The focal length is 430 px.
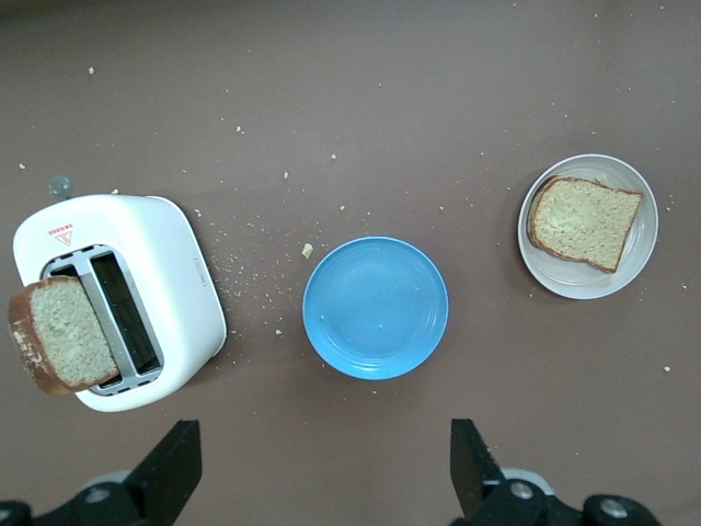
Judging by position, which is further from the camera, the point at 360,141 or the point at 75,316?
the point at 360,141

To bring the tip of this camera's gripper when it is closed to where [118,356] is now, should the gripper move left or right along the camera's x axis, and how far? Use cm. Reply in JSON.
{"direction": "left", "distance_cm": 23.0}

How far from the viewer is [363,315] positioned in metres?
0.592

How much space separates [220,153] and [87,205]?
0.643ft

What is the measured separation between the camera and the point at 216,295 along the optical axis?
569 millimetres

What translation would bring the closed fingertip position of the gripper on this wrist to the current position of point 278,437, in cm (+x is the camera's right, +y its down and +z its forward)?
(-9.9, 18.4, 45.0)

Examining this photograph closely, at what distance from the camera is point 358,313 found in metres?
0.591

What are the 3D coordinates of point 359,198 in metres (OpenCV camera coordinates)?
(0.008, -0.094, 0.579)

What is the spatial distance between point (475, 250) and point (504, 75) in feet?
0.782

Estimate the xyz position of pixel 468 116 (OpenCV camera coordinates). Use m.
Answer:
(0.155, -0.204, 0.572)

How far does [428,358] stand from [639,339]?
0.314m

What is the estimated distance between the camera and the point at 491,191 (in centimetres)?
58.5

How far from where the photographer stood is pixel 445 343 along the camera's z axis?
0.609 meters

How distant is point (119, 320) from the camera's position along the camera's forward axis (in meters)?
0.437

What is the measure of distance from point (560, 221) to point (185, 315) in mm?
488

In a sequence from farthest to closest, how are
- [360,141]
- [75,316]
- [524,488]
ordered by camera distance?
[360,141] > [75,316] > [524,488]

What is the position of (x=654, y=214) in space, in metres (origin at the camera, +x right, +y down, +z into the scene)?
(0.415, -0.074, 0.581)

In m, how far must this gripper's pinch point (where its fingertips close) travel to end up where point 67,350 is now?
0.318

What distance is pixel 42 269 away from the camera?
41.1 cm

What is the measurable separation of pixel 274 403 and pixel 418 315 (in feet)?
0.796

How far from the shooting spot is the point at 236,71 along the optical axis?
0.551 m

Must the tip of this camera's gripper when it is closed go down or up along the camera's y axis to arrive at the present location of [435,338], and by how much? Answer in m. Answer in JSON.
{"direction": "down", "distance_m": 0.034}

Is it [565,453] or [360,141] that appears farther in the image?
[565,453]

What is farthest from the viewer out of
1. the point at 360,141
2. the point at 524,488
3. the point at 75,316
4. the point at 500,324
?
the point at 500,324

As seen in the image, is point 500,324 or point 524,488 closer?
point 524,488

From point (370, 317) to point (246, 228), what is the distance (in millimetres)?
209

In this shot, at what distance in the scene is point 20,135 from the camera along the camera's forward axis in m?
0.548
